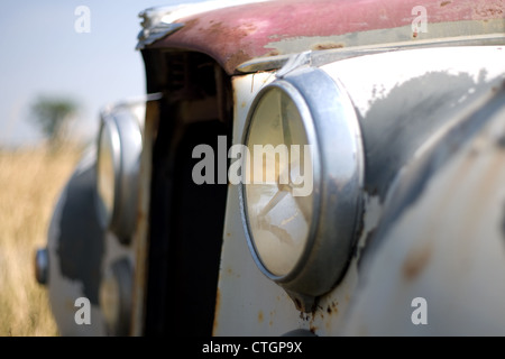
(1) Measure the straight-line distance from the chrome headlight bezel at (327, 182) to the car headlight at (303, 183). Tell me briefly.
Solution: It's about 4.0 centimetres.
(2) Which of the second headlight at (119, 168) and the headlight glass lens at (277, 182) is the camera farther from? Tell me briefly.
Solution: The second headlight sits farther back.
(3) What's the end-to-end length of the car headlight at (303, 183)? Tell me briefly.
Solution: That's around 21.7 centimetres.
